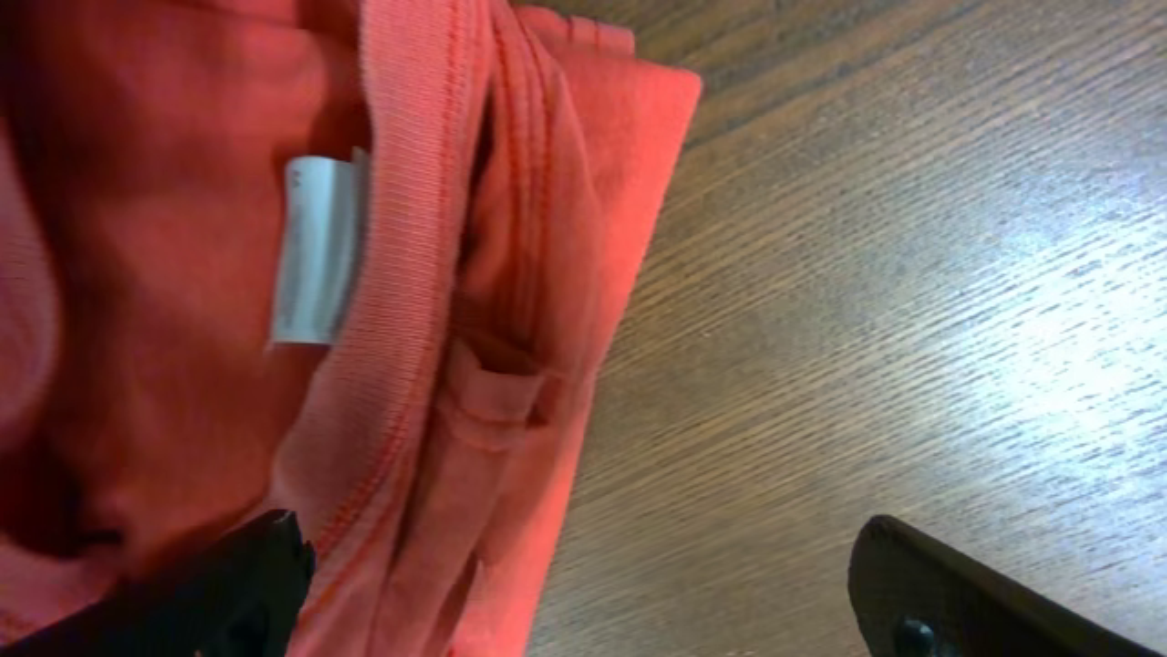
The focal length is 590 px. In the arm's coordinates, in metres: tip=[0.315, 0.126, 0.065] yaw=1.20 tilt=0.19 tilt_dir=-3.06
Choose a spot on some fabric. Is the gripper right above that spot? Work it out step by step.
Fabric: at (456, 365)
Where the gripper would land: (601, 380)
Error right in the image ≈ -0.024 m
Error up in the image ≈ 0.023 m
Image right, in the arm's axes = (cos(yaw), sin(yaw)) = (cos(1.20), sin(1.20)) = (0.362, 0.932)
Image up, in the arm's axes = (-sin(yaw), cos(yaw)) = (-0.932, 0.362)
Move = error right * image right + error up * image up = -0.024 * (0.362, 0.932) + 0.023 * (-0.932, 0.362) = (-0.030, -0.014) m
Goal = tip + move = (0.315, 0.126) + (-0.030, -0.014) = (0.285, 0.112) m
Length of the move = sqrt((-0.030)^2 + (-0.014)^2) = 0.033 m
Lined up (within 0.02 m)? 0.033 >= 0.02, so no
